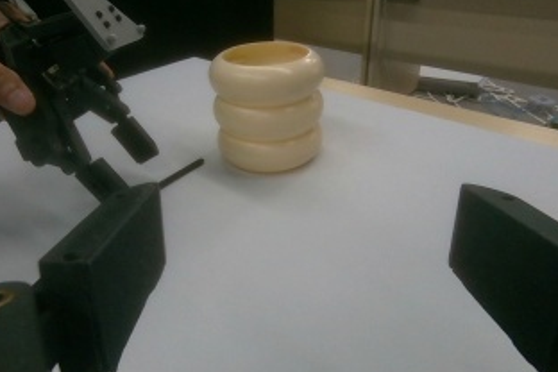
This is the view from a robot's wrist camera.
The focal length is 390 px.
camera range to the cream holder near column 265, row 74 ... 31.0 cm
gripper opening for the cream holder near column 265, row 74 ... 9.5 cm
